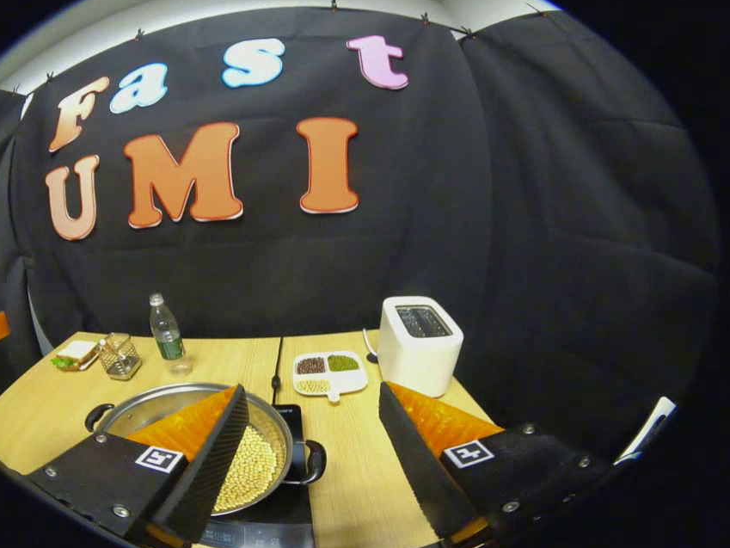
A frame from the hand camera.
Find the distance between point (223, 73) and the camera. About 20.5 in
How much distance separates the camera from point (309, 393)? About 19.5 in
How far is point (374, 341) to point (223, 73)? About 38.5 in
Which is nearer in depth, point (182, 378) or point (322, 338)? Point (182, 378)
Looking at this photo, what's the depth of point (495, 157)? About 30.5 in
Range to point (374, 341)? About 28.2 in
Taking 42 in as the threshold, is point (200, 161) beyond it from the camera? No
